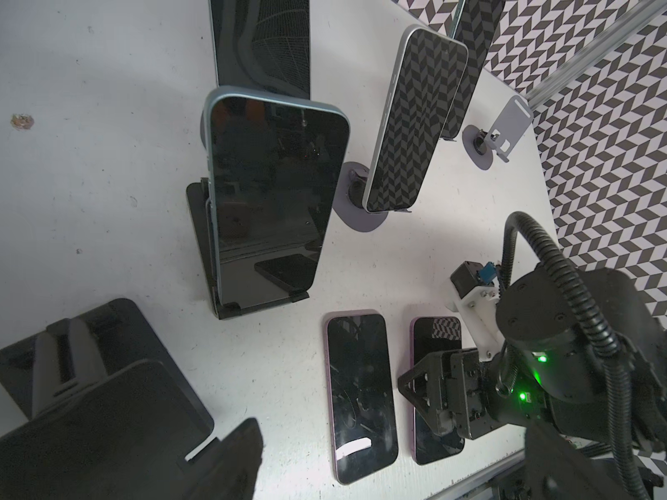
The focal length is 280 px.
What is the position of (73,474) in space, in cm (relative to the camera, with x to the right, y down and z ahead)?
(-10.6, 8.8, 13.4)

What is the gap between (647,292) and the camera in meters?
0.436

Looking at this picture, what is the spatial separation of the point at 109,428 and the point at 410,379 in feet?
0.765

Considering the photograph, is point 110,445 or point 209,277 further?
point 209,277

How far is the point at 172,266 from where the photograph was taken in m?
0.259

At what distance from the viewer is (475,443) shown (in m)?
0.321

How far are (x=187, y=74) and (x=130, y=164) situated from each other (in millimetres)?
108

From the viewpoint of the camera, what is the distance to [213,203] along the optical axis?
0.548 feet

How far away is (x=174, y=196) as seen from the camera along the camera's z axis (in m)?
0.277

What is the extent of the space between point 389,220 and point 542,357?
0.265 meters

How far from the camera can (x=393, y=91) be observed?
0.226 m

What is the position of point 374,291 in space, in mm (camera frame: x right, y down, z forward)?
(52, 48, 330)

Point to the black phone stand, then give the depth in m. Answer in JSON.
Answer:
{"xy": [197, 217], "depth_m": 0.273}

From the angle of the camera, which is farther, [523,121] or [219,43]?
[523,121]

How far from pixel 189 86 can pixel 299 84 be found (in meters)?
0.123

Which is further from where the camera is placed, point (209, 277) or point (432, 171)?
point (432, 171)

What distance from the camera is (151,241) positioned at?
260 millimetres

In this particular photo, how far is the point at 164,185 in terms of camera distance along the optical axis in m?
0.277
